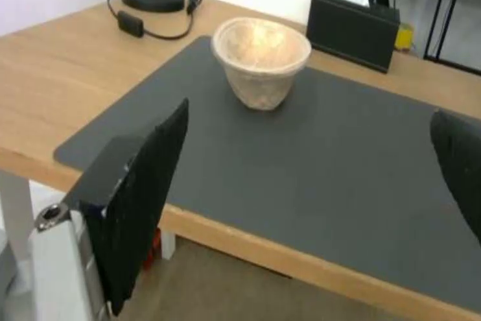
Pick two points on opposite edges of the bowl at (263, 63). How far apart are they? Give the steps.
Physical size ≈ 13.7 cm
Edges: (215, 33), (292, 81)
Size in pixels = √((292 - 215)² + (81 - 33)²) = 91 px
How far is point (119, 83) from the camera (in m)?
0.471
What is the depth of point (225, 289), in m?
1.165
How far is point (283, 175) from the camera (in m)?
0.384
